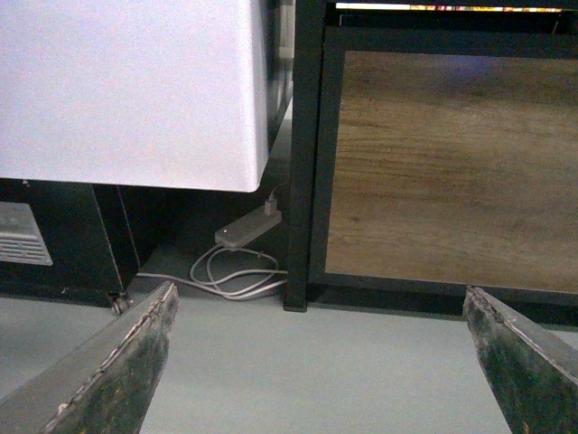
In terms of distance to the camera, between the surface at [168, 297] and the surface at [530, 232] the larger belongs to the surface at [530, 232].
From the lens, the surface at [515, 222] is about 62 cm away.
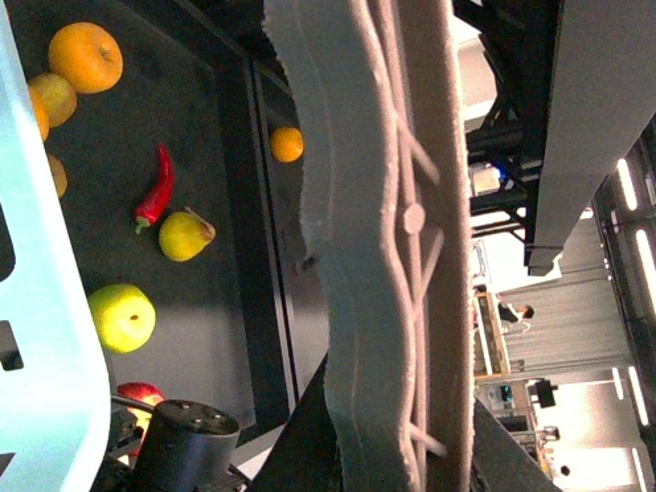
In terms of distance to the camera, between the surface at [68, 446] and the surface at [244, 146] the larger belongs to the surface at [244, 146].
From the lens, the surface at [209, 270] is about 86 cm away.
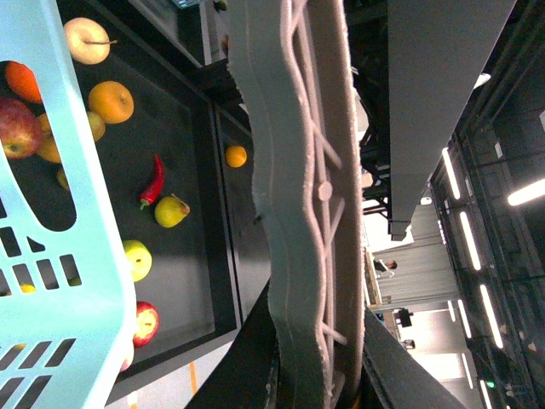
In terms of distance to the camera, between the surface at [49, 327] and the surface at [393, 354] the larger belongs to the surface at [49, 327].
From the lens, the surface at [121, 279] is about 22 cm away.
